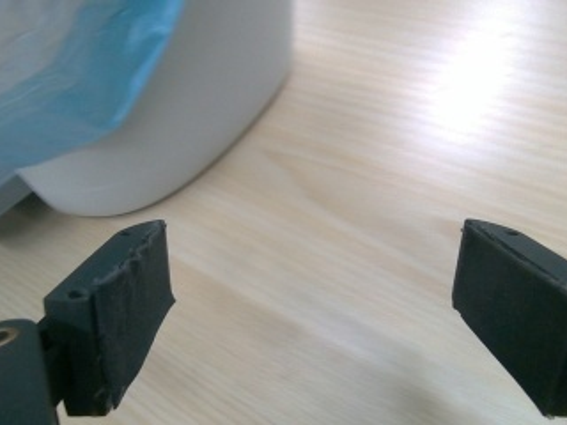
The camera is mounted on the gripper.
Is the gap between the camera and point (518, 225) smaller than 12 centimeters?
No.
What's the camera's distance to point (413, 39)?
It's about 24 centimeters away.
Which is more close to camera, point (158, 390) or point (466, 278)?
Point (466, 278), I think.
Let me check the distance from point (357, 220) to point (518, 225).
They're about 6 centimeters apart.
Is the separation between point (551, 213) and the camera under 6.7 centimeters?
No.
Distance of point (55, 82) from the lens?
It's about 11 centimeters away.
